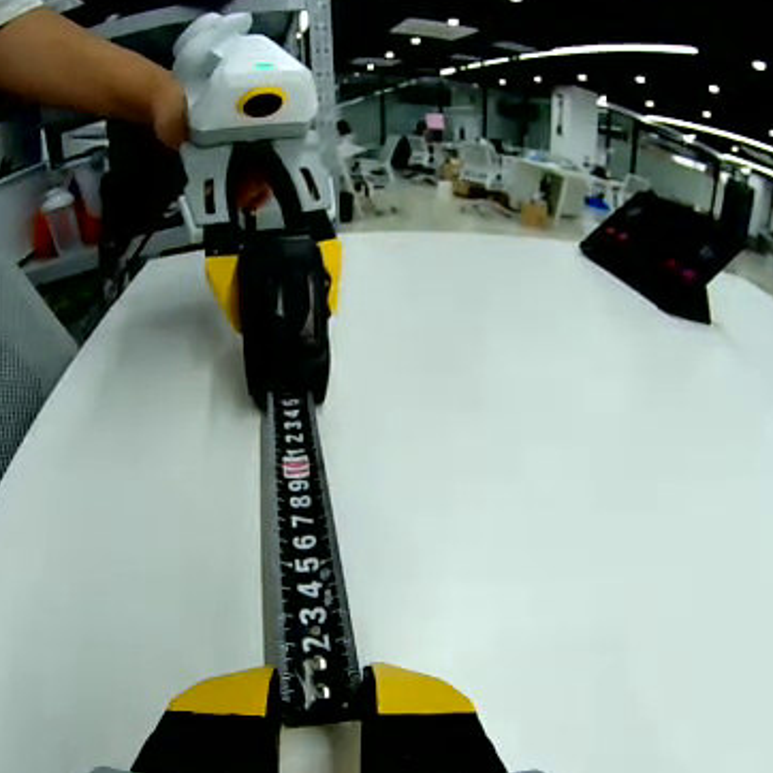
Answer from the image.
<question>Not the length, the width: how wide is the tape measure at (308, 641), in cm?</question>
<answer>2.6 centimetres</answer>
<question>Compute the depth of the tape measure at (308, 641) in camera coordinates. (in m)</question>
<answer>0.124 metres</answer>
